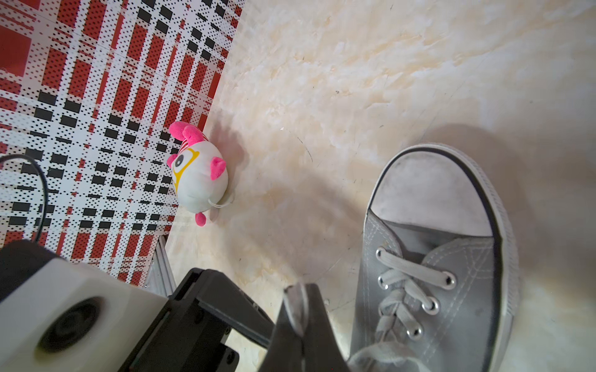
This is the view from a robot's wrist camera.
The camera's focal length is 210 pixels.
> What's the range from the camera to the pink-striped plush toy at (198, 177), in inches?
13.6 in
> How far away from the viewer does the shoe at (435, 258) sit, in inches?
4.8 in
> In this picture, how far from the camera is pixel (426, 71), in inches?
7.3 in
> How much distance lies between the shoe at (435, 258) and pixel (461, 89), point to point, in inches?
5.0 in
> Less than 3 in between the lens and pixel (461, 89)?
No
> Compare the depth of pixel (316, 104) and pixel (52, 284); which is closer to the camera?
Pixel (52, 284)
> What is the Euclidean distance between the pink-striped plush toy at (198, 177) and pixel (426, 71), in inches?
13.1 in
